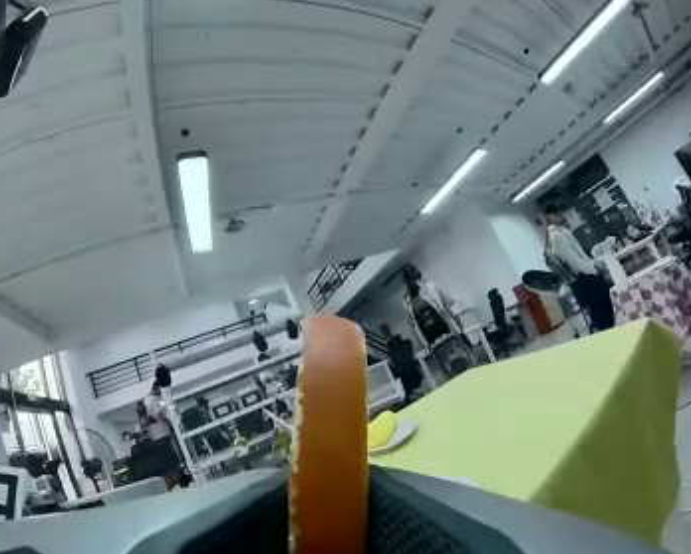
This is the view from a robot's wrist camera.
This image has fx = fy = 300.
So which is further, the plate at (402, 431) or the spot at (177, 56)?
spot at (177, 56)
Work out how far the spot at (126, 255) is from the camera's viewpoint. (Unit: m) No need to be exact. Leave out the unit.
2.7
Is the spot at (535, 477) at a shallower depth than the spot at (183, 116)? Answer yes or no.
yes
